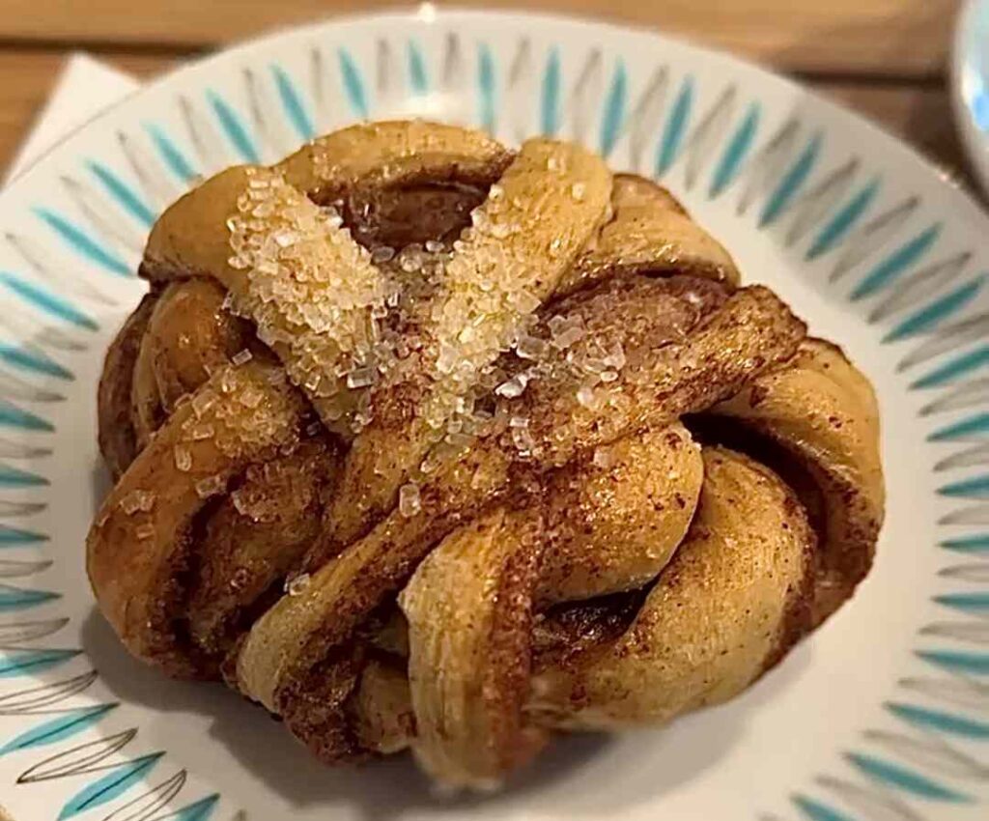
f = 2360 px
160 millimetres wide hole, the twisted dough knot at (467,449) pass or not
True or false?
true
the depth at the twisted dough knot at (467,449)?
12.1 inches
